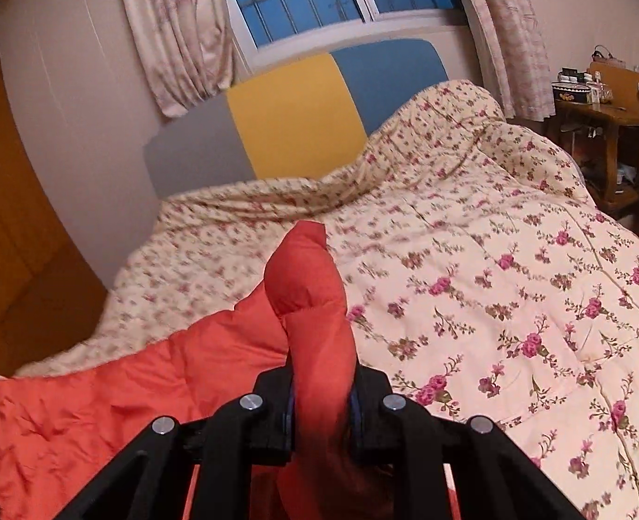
Q1. How far off is the floral quilt located at column 505, row 291 from whoever took this picture?
A1. About 9.6 inches.

Q2. Say which is more distant from the camera: the point at column 475, row 57 or the point at column 240, row 264.
A2. The point at column 475, row 57.

Q3. Tell me the distance from the viewpoint to the point at column 424, row 119.
A3. About 31.7 inches.

